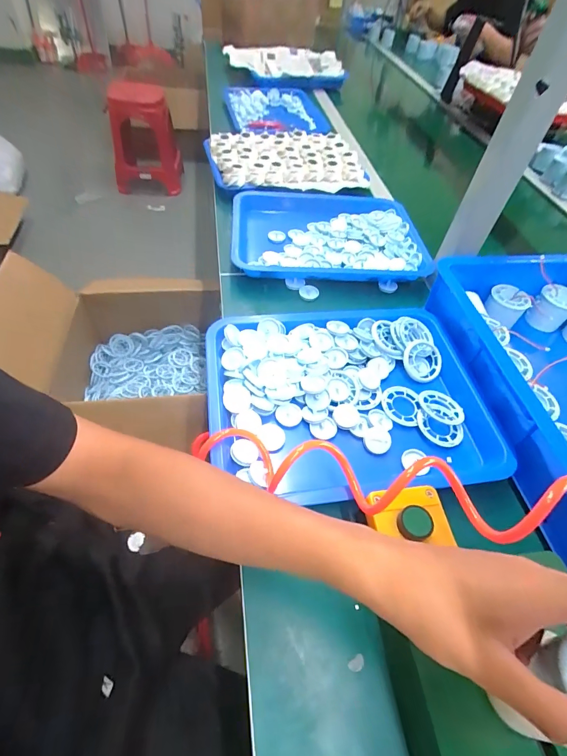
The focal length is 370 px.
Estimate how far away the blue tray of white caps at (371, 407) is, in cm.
46.4
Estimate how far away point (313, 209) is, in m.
0.66
